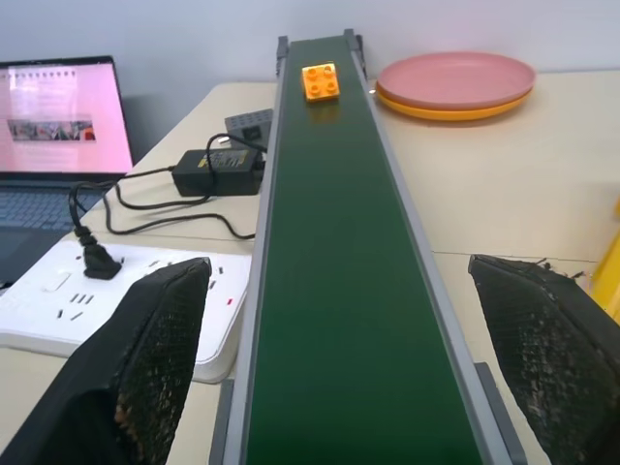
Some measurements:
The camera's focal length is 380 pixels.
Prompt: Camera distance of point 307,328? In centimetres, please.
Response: 17.3 cm

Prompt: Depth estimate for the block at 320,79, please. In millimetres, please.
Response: 388 mm

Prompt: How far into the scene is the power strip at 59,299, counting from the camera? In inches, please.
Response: 10.9 in

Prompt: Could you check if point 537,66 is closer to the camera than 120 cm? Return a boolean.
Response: true

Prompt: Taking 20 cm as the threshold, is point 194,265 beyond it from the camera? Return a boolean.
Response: false

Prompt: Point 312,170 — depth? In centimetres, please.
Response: 28.5 cm

